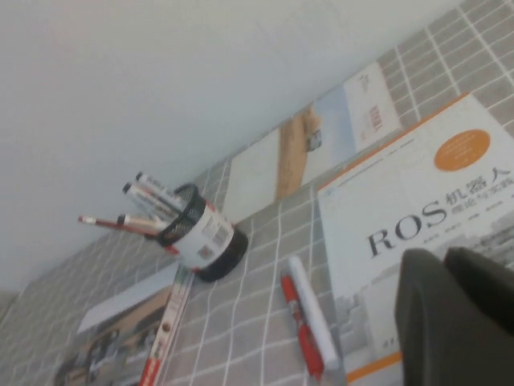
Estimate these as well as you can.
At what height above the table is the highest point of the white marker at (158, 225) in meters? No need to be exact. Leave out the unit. 0.13
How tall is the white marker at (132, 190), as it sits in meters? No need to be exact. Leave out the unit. 0.15
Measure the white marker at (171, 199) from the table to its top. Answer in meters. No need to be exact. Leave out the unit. 0.15
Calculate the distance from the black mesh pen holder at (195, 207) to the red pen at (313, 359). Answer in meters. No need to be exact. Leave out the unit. 0.25
